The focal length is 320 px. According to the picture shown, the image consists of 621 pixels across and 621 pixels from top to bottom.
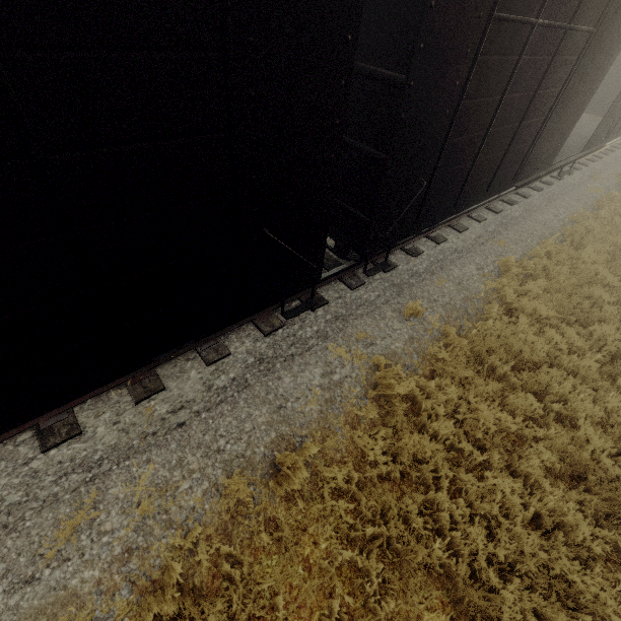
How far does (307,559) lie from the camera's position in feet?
13.0

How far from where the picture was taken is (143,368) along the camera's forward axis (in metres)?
4.70

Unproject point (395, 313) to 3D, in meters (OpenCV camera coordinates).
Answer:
(1.67, 0.05, 6.37)

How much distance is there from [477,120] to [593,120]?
15219 mm

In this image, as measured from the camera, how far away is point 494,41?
4.17 meters

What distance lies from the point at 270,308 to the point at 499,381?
4.51 m

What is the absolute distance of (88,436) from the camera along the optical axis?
13.3ft

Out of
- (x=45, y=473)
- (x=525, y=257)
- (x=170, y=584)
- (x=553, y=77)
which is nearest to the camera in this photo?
(x=170, y=584)

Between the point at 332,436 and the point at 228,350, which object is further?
the point at 228,350

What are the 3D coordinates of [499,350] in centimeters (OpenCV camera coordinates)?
(365, 77, 622)

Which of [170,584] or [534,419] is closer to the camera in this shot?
[170,584]

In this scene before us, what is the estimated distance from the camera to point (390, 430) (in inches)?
194

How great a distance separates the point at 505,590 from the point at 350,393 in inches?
109

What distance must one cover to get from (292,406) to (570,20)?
7492 mm

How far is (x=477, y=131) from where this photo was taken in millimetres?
5289

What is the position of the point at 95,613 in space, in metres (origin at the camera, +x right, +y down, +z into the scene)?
(-2.10, 2.97, 3.24)

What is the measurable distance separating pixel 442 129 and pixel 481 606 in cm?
594

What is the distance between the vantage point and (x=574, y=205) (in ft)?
36.3

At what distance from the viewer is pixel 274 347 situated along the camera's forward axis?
5.33 m

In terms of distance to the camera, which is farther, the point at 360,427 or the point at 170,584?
the point at 360,427

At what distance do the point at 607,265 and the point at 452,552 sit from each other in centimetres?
878

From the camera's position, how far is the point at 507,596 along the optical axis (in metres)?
3.42

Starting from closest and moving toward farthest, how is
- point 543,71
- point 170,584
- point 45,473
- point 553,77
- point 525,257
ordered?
point 170,584
point 45,473
point 543,71
point 553,77
point 525,257
